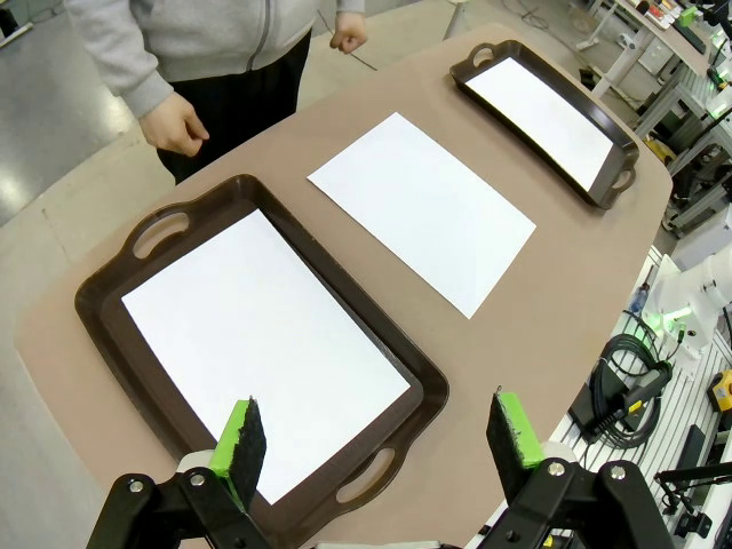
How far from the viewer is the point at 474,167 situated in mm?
637

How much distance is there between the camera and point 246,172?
0.55m

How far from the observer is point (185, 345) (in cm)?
44.0

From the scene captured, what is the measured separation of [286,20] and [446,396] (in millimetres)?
622

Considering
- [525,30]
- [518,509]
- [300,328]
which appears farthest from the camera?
[525,30]

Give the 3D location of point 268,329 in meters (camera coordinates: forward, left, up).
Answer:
(0.468, 0.112, -0.058)

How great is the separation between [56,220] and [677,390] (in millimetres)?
2114

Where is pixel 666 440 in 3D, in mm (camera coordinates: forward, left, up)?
(672, -648, -348)

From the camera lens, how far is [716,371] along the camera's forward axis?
2.547ft

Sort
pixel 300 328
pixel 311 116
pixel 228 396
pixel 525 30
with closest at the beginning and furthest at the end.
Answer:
pixel 228 396
pixel 300 328
pixel 311 116
pixel 525 30

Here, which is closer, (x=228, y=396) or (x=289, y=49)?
(x=228, y=396)

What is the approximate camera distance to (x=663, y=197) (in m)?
0.74

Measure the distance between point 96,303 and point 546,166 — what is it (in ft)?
2.42

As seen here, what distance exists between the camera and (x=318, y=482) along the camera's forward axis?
0.41m

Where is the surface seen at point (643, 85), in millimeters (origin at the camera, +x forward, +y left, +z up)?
(2504, -2223, 1553)

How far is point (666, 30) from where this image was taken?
1.38 metres

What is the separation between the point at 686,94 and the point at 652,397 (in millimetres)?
1687

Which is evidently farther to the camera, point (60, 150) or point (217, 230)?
point (60, 150)

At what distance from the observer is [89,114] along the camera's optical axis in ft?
5.08

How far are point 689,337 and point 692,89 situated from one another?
158.7 centimetres

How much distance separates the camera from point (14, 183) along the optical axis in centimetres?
134.5

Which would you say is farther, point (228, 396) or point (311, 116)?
point (311, 116)

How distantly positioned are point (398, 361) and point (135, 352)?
31.3 cm
